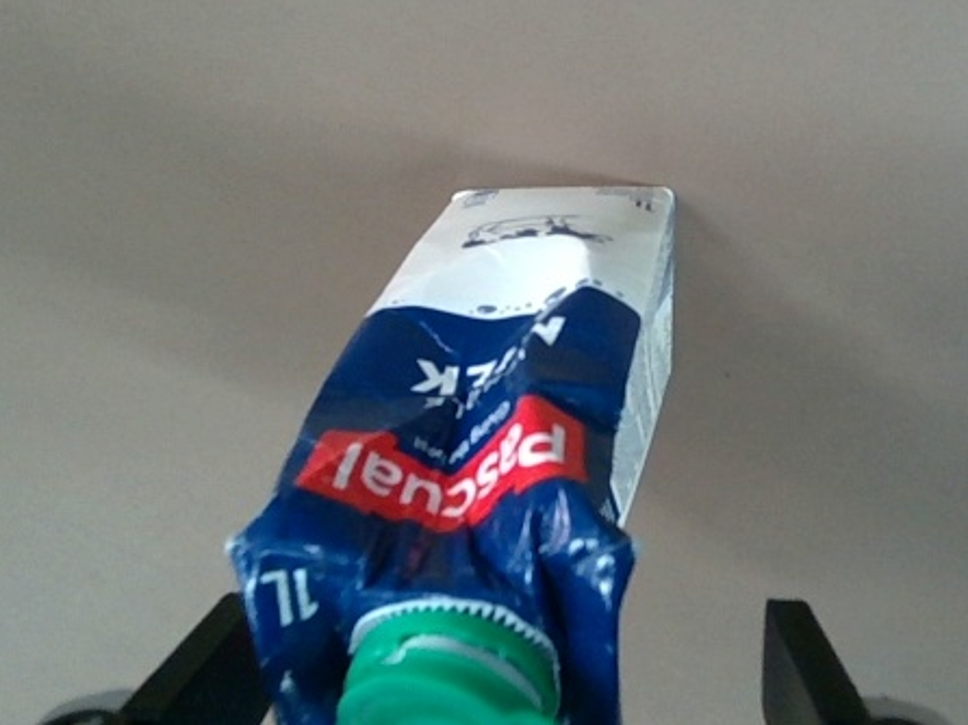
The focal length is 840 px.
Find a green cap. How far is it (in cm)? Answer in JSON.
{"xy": [452, 695], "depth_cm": 10.9}
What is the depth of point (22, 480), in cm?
36.0
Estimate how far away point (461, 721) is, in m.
0.110
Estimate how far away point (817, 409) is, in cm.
30.7
